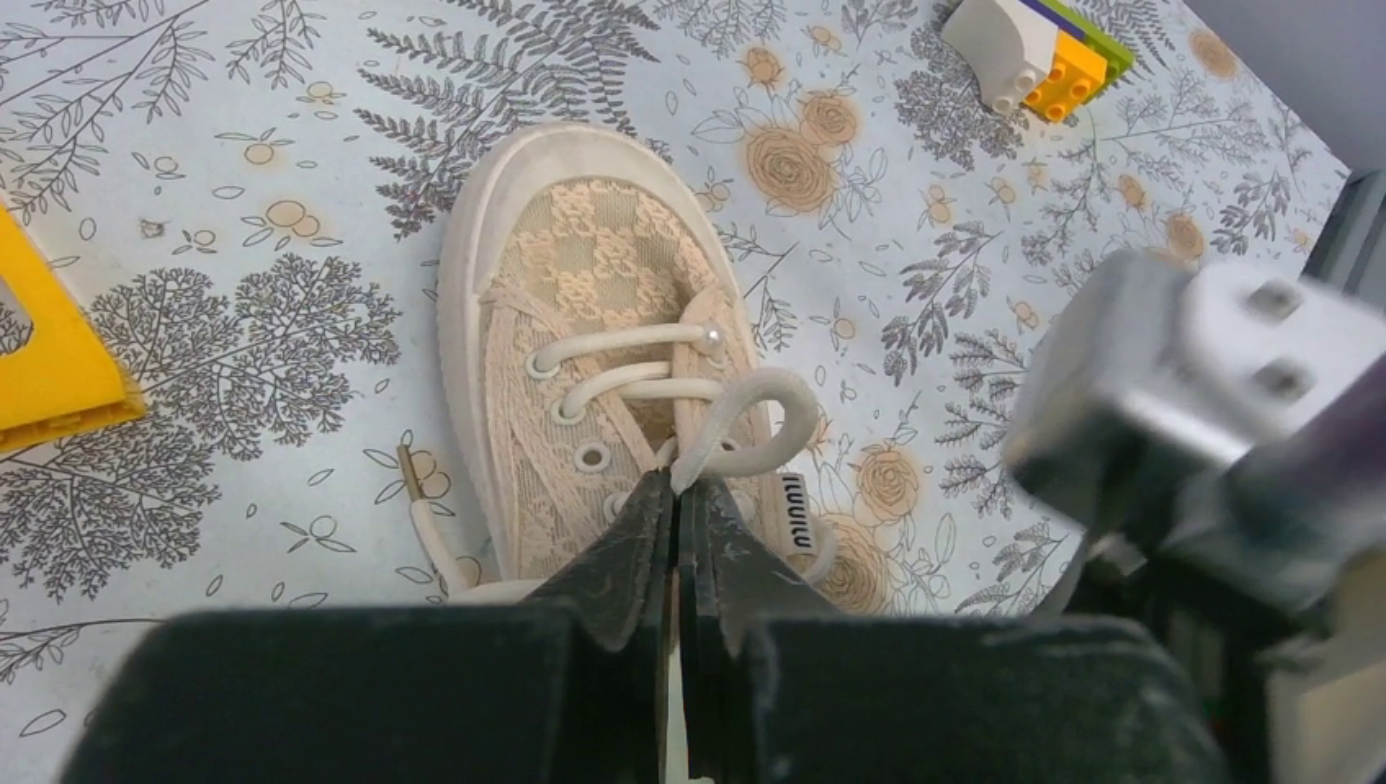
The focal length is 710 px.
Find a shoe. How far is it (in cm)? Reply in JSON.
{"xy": [603, 379], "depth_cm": 18.2}
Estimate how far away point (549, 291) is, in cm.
20.4
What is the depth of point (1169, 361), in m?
0.084
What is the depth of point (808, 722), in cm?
3.0
